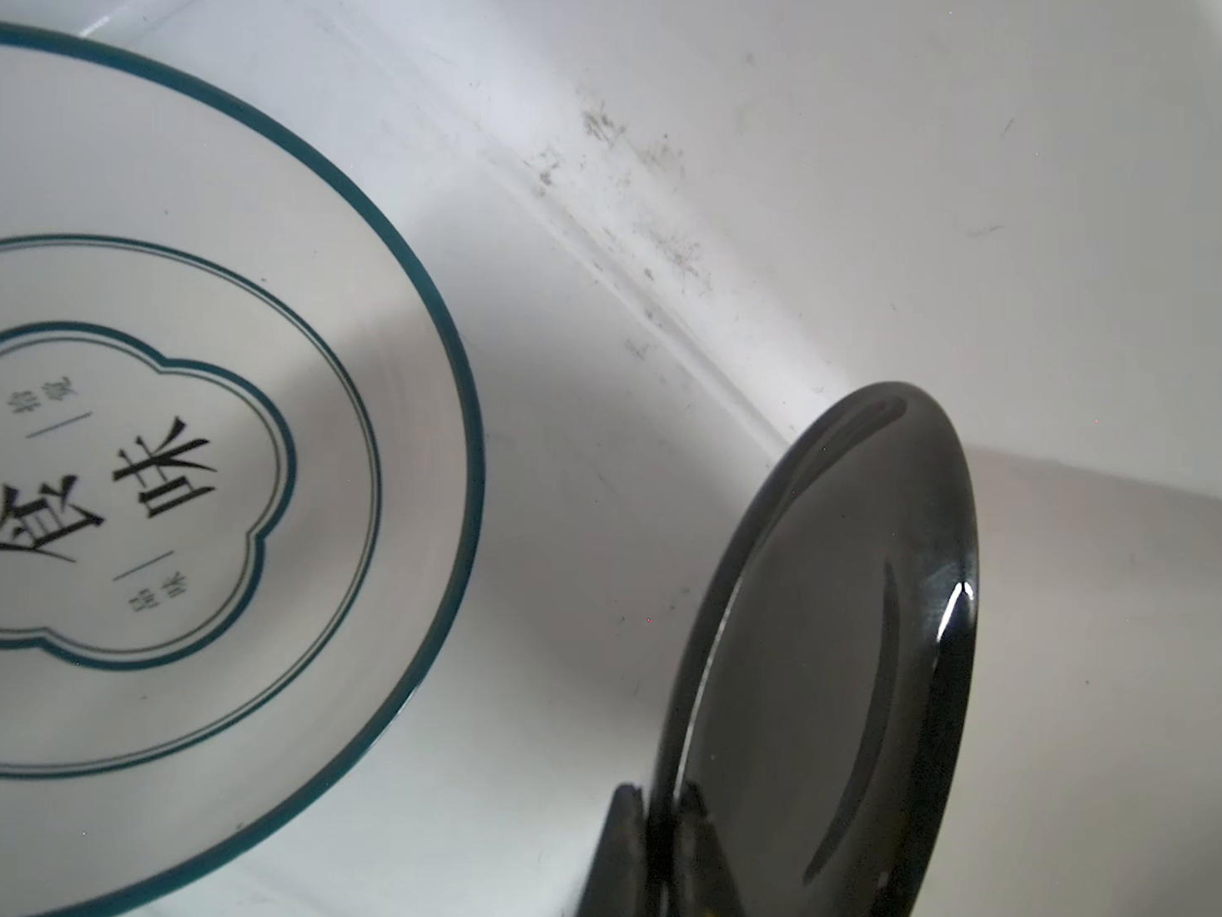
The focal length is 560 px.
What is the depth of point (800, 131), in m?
0.166
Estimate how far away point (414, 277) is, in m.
0.154
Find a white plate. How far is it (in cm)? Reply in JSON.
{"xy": [171, 414], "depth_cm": 14.1}
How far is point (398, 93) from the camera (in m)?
0.182
